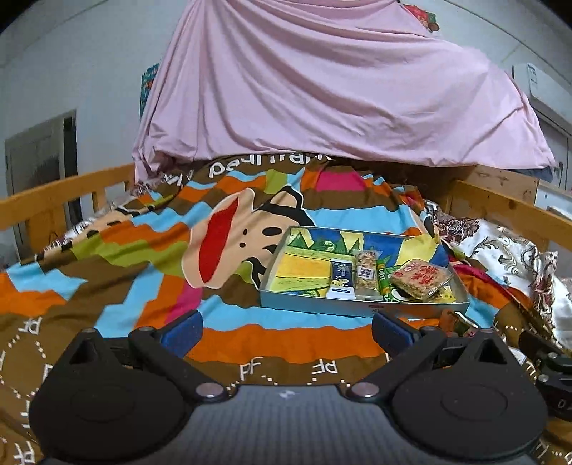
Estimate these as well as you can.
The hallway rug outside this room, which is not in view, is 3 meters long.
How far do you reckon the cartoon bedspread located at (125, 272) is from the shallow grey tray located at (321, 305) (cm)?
roughly 31.6 centimetres
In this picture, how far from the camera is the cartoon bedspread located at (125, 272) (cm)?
roughly 36.1 centimetres
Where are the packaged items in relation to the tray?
In the tray
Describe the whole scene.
A black gripper with blue pads faces a bed covered in a colorful cartoon bedspread. A shallow tray with a few packaged items sits on the bed. A pink sheet hangs behind it against a pale wall.
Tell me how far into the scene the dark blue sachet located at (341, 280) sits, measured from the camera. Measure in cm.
roughly 44.1 centimetres
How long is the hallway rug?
The hallway rug is 3 meters long.
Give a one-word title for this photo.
Bedroom
